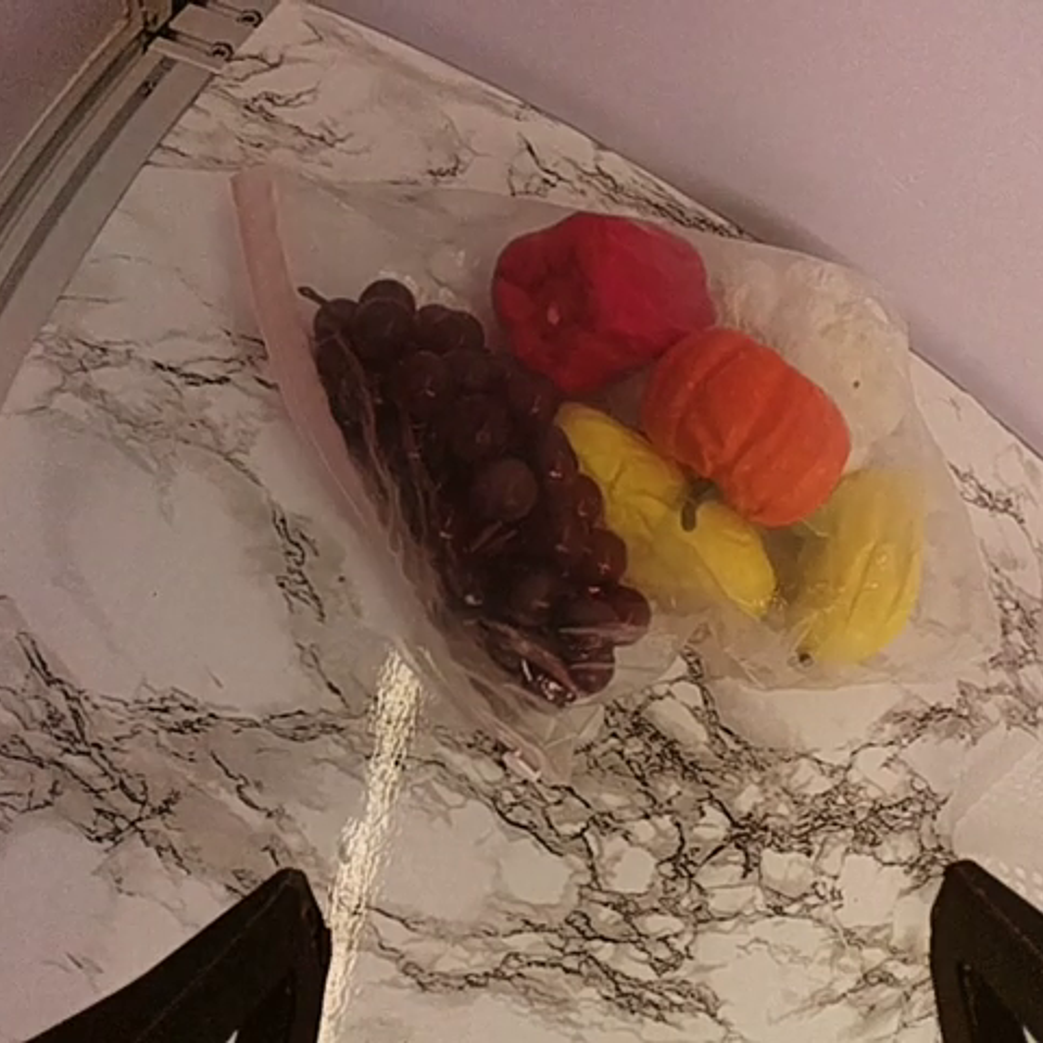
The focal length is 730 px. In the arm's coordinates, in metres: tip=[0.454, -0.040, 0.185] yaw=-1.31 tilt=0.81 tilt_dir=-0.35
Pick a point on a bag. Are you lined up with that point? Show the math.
Bag: pixel (618, 444)
Going straight down, the gripper lands at: (375, 776)
Offset right in the image ≈ 0.077 m
Offset up in the image ≈ 0.120 m
Image right, in the arm's axes = (cos(yaw), sin(yaw)) = (cos(-1.31), sin(-1.31)) = (0.258, -0.966)
Image up, in the arm's axes = (-sin(yaw), cos(yaw)) = (0.966, 0.258)
Move = offset right * image right + offset up * image up = 0.077 * (0.258, -0.966) + 0.120 * (0.966, 0.258) = (0.136, -0.043) m
New position = tip + move = (0.454, -0.040) + (0.136, -0.043) = (0.590, -0.083) m
Length of the move = sqrt(0.136^2 + (-0.043)^2) = 0.143 m
Lined up (within 0.02 m)? 0.143 >= 0.02, so no
